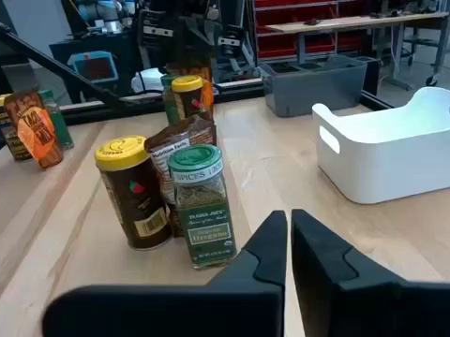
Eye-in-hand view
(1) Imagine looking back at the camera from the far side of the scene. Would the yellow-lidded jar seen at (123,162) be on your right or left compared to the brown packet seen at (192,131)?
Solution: right
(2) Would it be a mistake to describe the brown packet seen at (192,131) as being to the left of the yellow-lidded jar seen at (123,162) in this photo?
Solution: yes
